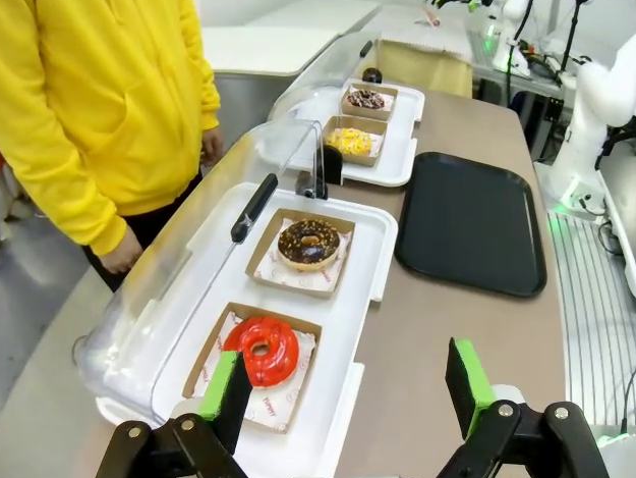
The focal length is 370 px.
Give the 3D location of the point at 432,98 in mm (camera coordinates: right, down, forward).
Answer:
(338, -420, 1001)

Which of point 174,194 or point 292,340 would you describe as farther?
point 174,194

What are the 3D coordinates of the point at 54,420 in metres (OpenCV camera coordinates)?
(-1.138, 0.755, 1.146)

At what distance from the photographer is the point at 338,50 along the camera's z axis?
934mm

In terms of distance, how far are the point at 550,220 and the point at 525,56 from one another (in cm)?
163.0

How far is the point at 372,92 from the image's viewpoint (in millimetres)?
887

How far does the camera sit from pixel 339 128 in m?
0.839

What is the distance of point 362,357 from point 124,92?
0.517m

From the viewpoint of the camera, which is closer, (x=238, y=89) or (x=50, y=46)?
(x=50, y=46)

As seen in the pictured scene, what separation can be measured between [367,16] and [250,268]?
6.369 feet

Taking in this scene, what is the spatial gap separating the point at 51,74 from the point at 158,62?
186 mm

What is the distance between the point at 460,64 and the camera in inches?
58.98

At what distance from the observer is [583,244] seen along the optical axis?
79.3 centimetres

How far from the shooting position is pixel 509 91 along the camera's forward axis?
180.1 centimetres

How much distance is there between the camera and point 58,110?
0.425 m

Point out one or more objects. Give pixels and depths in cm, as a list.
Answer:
- black tray [471,222]: 62.7 cm
- red donut [263,350]: 44.1 cm

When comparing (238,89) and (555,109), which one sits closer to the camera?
(238,89)

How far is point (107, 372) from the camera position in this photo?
0.271 m
